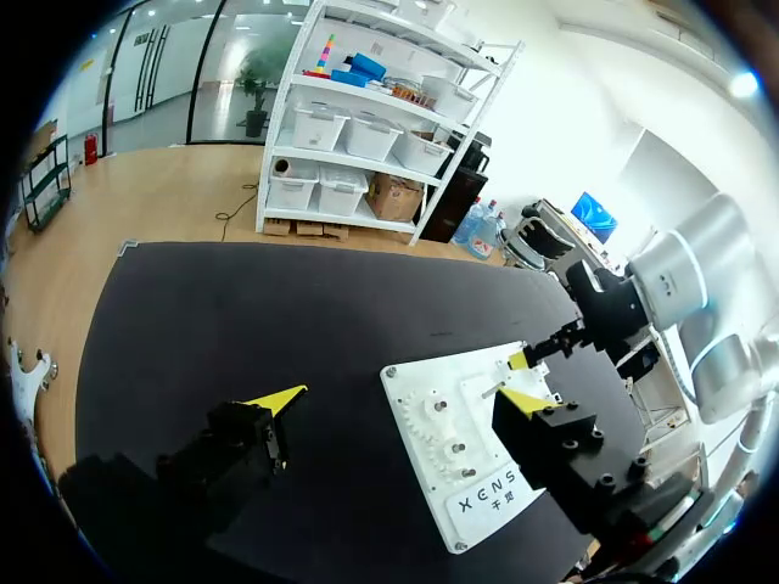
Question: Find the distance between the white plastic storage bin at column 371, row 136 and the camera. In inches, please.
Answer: 45.9

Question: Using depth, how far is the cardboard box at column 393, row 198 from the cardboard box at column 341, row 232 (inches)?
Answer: 15.5

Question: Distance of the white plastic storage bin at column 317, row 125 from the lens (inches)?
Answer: 39.5

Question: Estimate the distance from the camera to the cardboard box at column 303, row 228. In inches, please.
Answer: 56.8

